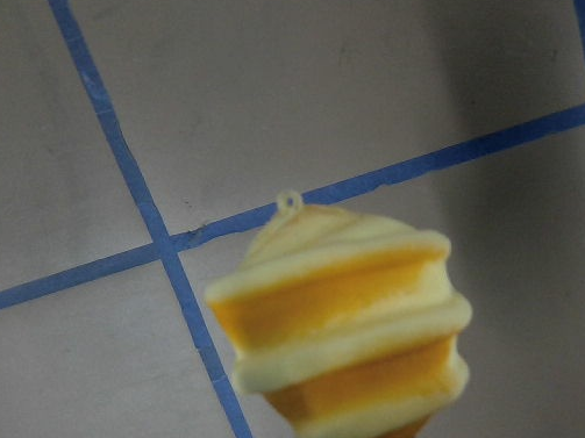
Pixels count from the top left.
**Question:** how far away is the surface at column 207, row 149 from the camera in this shot
**Answer:** 28.6cm

**Question:** Where along the depth axis is the surface at column 305, row 187, counting from the camera?
**Answer:** 28.5cm

**Question:** how far away is the surface at column 462, row 337 from the camera in this shot
**Answer:** 29.5cm

